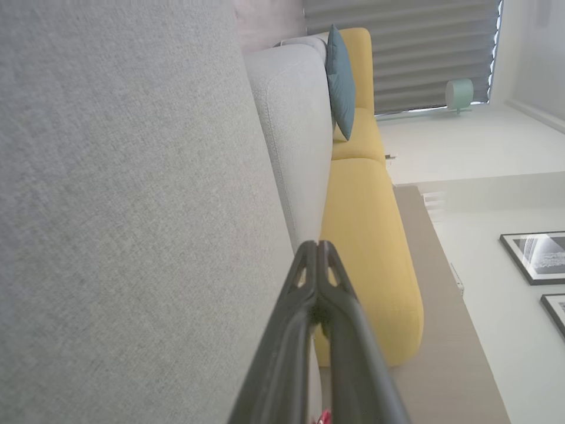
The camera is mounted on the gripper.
more remote of the teal pillow at (341, 83) and the spot at (563, 156) ... The spot at (563, 156).
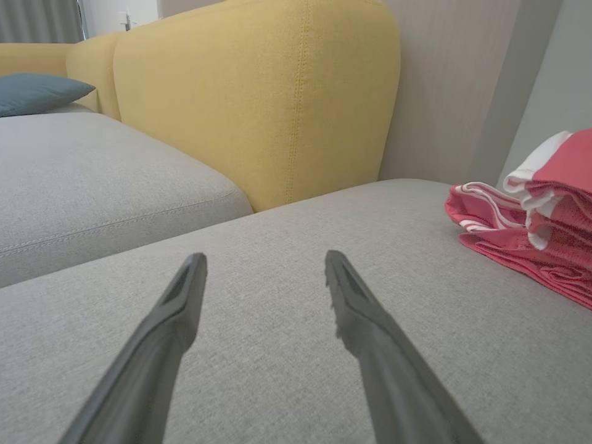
more remote of the spot at (71, 34) and the yellow backrest at (251, 92) ... The spot at (71, 34).
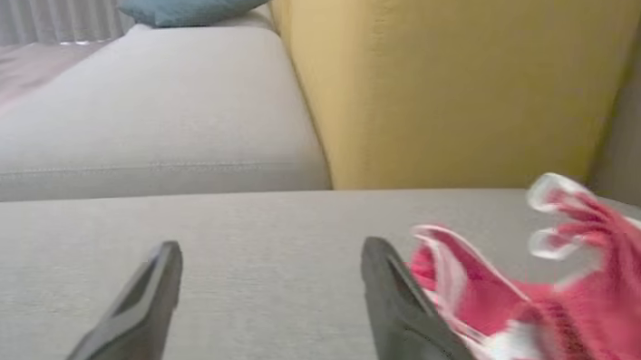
more remote of the yellow backrest at (454, 20) and the spot at (412, 217) ... The yellow backrest at (454, 20).
